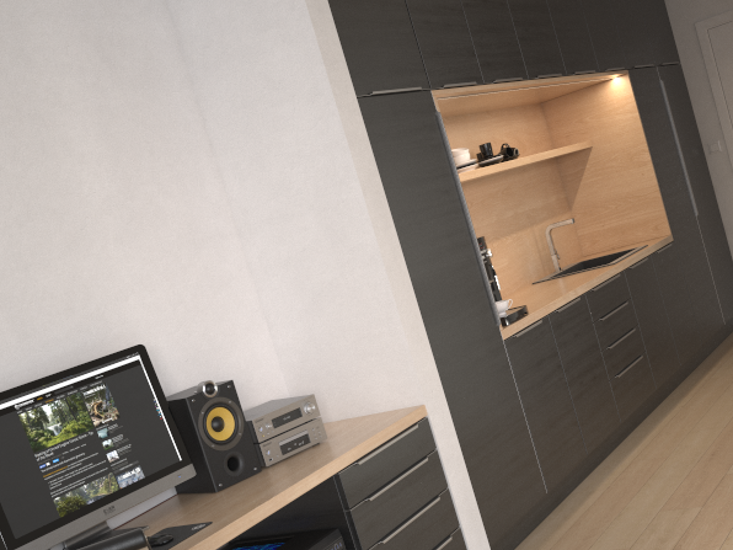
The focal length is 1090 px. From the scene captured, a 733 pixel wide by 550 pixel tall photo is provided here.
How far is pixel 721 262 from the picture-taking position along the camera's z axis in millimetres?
7592

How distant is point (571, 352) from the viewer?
5177mm

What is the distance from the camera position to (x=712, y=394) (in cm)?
601

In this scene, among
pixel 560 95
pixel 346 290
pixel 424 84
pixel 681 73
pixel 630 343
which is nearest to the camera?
pixel 346 290

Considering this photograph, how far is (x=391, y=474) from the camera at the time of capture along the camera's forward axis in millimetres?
3721

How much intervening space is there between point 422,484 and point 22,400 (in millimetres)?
1452

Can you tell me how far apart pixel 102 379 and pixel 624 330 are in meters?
3.28

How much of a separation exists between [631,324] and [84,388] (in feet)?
11.4

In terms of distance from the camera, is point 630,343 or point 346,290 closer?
point 346,290

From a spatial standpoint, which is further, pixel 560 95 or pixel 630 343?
pixel 560 95

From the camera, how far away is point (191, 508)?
3.38 meters

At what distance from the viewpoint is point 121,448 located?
131 inches

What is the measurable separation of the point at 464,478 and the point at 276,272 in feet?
3.51

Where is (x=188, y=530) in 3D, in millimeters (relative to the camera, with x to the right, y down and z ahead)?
(-508, 730, 3077)

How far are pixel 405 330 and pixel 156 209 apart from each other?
100 cm

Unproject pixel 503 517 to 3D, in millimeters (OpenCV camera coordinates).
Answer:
(547, 966, 4293)

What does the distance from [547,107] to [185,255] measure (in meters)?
3.70

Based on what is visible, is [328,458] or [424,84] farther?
[424,84]

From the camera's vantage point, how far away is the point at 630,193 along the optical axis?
6.89 m

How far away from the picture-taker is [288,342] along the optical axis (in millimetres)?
4266

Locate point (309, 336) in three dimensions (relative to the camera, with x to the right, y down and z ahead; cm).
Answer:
(-22, 24, 421)

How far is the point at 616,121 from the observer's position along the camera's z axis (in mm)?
6855

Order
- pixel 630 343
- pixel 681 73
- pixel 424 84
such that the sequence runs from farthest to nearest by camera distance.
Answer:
pixel 681 73 > pixel 630 343 > pixel 424 84
